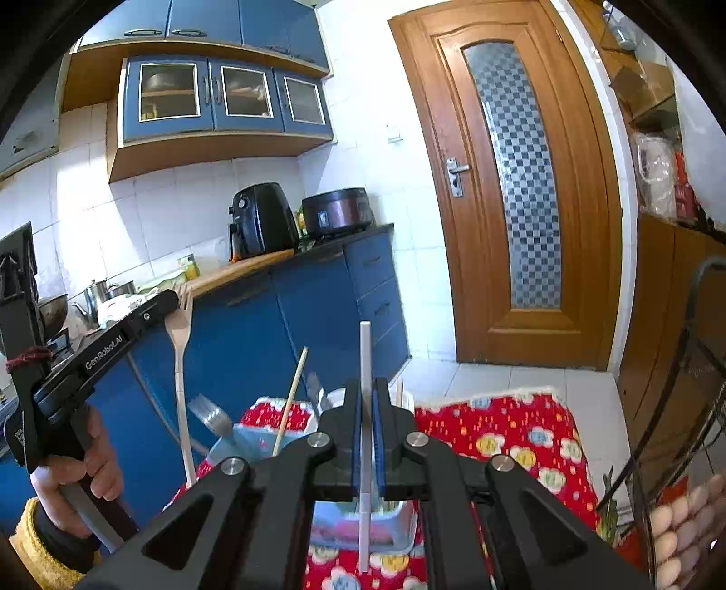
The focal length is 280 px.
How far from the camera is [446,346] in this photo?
4.912 feet

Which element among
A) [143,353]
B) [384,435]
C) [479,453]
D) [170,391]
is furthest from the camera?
[170,391]

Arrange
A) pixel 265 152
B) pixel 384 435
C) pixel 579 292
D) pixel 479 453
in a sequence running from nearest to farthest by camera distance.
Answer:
pixel 384 435, pixel 479 453, pixel 579 292, pixel 265 152

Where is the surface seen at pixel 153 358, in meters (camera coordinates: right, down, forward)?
(-0.485, 0.100, 0.501)

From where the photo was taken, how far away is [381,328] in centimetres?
135.4

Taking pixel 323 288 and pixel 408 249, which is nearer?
pixel 323 288

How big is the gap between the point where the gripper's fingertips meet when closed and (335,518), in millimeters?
150

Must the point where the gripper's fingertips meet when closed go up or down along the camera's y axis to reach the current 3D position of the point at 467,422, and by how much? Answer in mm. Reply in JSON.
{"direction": "down", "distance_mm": 121}

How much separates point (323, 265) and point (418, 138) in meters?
0.77

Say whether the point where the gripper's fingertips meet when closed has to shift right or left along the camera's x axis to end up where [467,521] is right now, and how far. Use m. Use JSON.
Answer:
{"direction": "right", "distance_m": 0.021}

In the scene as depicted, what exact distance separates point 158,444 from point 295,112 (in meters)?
1.42

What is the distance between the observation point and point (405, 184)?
1.24 metres

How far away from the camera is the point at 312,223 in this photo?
1.22 metres

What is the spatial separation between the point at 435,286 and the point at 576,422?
3.140 feet

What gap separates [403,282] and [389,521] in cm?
135.0

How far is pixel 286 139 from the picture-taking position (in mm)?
1089

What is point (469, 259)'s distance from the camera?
1.21 m

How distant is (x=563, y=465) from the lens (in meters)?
0.24

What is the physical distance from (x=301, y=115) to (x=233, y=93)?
0.39 meters

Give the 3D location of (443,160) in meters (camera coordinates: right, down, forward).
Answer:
(0.357, -0.691, 1.070)

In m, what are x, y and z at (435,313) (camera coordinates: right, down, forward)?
(0.382, -0.007, 1.454)

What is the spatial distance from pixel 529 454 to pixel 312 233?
119.9cm

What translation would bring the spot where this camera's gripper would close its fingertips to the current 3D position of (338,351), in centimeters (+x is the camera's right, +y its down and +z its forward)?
(-10.1, 10.8, 95.7)

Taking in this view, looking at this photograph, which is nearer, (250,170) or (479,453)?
(479,453)

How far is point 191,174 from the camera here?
3.129ft

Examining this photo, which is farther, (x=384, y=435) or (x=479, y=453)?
(x=479, y=453)

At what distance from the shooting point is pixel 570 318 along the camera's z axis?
104.5cm
